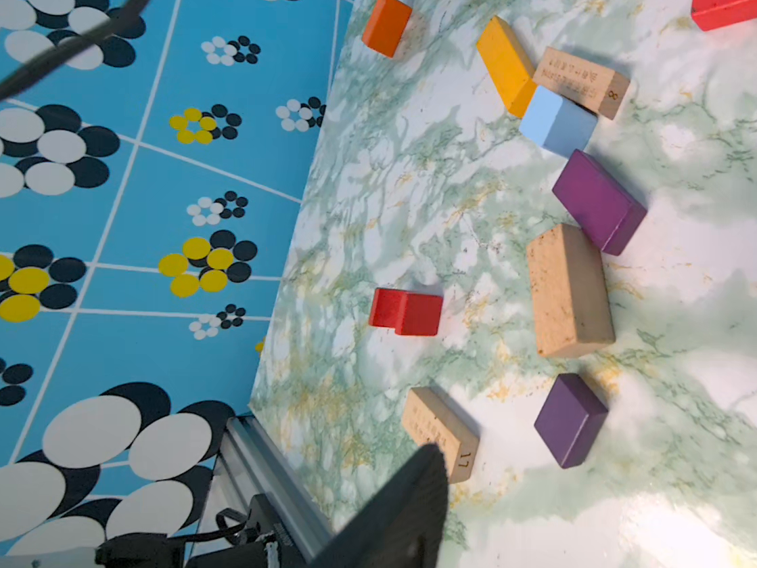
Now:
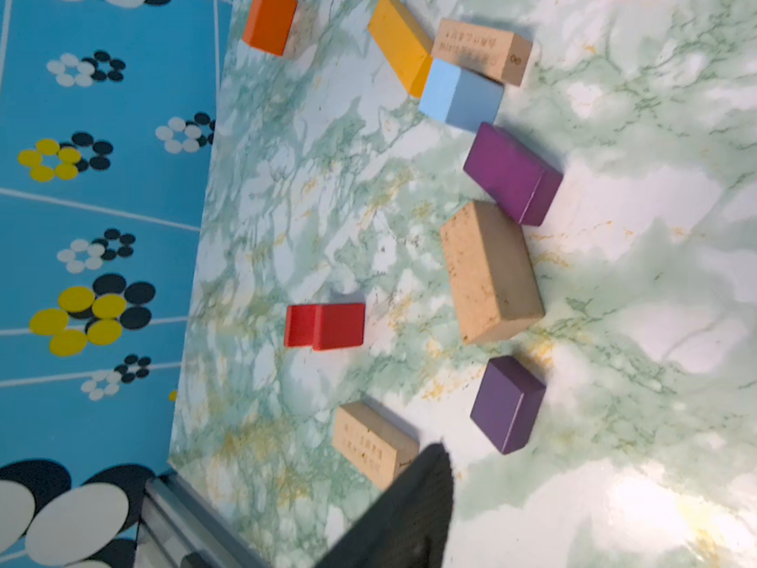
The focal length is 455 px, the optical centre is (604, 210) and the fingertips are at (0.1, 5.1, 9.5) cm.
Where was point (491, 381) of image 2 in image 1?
[558, 396]
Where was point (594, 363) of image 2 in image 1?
[659, 397]
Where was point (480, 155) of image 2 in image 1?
[570, 180]
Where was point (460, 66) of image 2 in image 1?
[560, 94]
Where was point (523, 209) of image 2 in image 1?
[607, 238]
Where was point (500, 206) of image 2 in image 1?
[585, 231]
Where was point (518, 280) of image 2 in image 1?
[594, 305]
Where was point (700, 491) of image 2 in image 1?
[755, 547]
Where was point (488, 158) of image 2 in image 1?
[577, 183]
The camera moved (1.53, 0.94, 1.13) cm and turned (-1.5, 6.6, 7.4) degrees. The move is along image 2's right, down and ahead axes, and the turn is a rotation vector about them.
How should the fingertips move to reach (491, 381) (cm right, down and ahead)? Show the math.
In image 1: (558, 396)
Lens distortion: small
Without the rotation = (558, 396) rotated by (1.5, -6.6, -7.4) degrees = (529, 393)
Disparity in x = 529 - 491 = 38 px
Pixels from centre = 529 - 604 = -75 px
Depth = (focal length * move right - pixels from centre * move ahead) / disparity = (455 * 1.53 - (-75) * 1.13) / 38 = (696.15 - (-84.75)) / 38 = 780.9 / 38 = 20.6 cm
Right of the camera ≈ -5.1 cm
Down from the camera ≈ 7.3 cm
Offset = (right, down, depth) - fingertips = (-5.1, 7.3, 20.6) - (0.1, 5.1, 9.5) = (-5.2, 2.2, 11.1) cm
Between the fingers? no
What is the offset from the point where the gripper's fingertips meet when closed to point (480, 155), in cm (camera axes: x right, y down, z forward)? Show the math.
In image 1: (570, 180)
Lens distortion: small
Without the rotation = (570, 180) rotated by (1.5, -6.6, -7.4) degrees = (512, 176)
Disparity in x = 512 - 480 = 32 px
Pixels from centre = 512 - 604 = -92 px
Depth = (focal length * move right - pixels from centre * move ahead) / disparity = (455 * 1.53 - (-92) * 1.13) / 32 = (696.15 - (-103.96)) / 32 = 800.11 / 32 = 25.0 cm
Right of the camera ≈ -6.8 cm
Down from the camera ≈ -2.8 cm
Offset = (right, down, depth) - fingertips = (-6.8, -2.8, 25.0) - (0.1, 5.1, 9.5) = (-6.9, -7.9, 15.5) cm
Between the fingers? no
